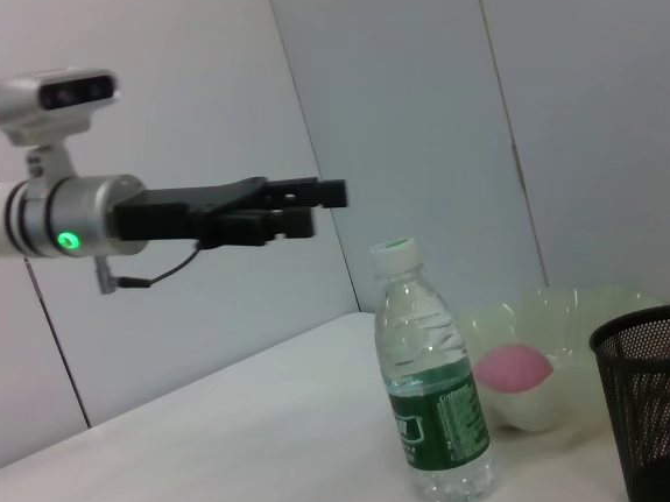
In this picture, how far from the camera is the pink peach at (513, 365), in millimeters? about 530 mm
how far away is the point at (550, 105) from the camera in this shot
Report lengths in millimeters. about 623 mm
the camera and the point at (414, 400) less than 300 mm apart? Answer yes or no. no
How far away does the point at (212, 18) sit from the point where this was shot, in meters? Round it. about 0.94 m
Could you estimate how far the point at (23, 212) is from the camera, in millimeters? about 489 mm
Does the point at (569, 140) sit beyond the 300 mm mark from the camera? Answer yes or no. yes
